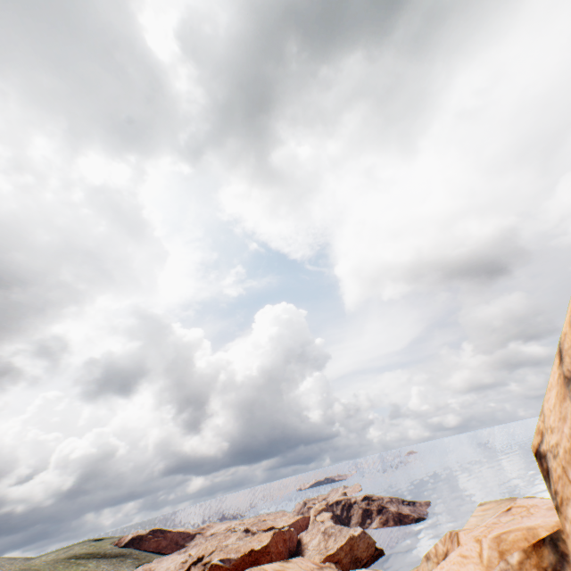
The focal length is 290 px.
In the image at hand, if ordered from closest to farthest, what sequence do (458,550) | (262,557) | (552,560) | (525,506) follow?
(552,560)
(458,550)
(525,506)
(262,557)

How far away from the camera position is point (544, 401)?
5379mm

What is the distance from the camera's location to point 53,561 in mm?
77375

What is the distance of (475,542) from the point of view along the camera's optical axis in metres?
8.39

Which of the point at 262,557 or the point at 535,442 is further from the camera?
the point at 262,557

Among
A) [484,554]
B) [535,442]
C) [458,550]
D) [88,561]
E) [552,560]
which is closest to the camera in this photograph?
[552,560]

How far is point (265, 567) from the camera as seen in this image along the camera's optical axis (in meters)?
16.6

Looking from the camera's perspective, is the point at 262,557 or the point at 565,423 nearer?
the point at 565,423

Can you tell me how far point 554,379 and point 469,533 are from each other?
8.20 metres

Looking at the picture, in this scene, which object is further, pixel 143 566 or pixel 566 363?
pixel 143 566

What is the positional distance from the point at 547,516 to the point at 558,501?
5.65 m

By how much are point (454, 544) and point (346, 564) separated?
287ft

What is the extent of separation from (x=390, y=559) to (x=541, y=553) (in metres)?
102

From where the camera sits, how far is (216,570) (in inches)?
2586

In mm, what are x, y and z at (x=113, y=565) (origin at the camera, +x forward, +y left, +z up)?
(78250, 47072, -76661)

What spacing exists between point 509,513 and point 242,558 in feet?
286

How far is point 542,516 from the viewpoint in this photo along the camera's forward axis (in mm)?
8125

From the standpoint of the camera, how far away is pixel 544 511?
834 cm

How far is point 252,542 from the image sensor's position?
258ft

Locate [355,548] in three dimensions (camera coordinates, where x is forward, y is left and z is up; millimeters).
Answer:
(75000, -18398, -69023)

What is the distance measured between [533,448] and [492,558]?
459 cm

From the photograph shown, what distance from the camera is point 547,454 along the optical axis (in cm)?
503

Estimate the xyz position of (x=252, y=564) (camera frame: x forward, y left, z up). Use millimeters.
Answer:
(72125, 8452, -70435)
